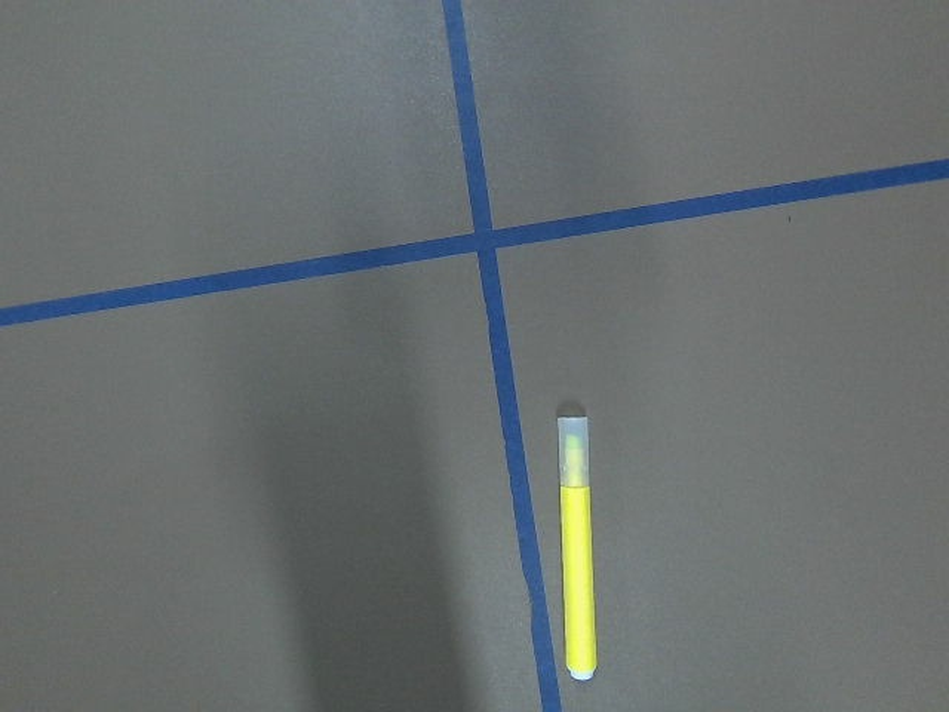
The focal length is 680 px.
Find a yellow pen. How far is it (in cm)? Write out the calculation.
Position in the image: (580, 542)
Opposite edges: (572, 413), (581, 680)
Apparent span = √((581 − 572)² + (680 − 413)²) = 267 px
Actual span ≈ 14.0 cm
Depth = focal length × actual span / apparent span = 680 × 14.0 / 267 = 35.7 cm
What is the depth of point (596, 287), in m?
0.366
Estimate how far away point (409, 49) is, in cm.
37.3
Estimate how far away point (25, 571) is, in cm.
38.5
